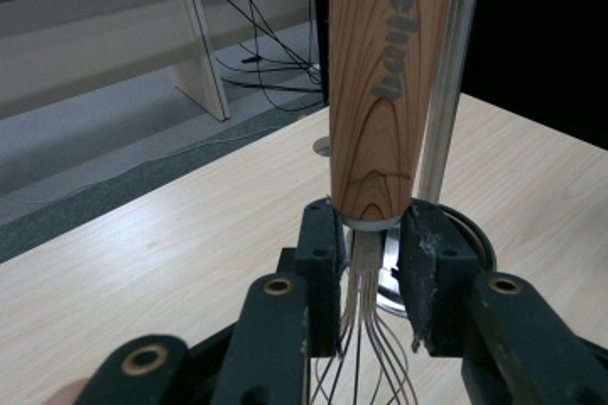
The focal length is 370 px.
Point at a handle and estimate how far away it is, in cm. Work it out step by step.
Location: (382, 102)
Opposite edges: (330, 113), (427, 116)
Size in pixels = sqrt((427 - 330)^2 + (116 - 113)^2) = 97 px
True size: about 2.1 cm
Depth = focal length * true size / size in pixels = 370 * 2.1 / 97 = 8.0 cm
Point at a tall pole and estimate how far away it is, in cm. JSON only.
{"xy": [441, 102], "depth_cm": 24.8}
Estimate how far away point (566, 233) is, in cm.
38.4
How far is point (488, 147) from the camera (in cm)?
49.3
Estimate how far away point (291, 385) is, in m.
0.050
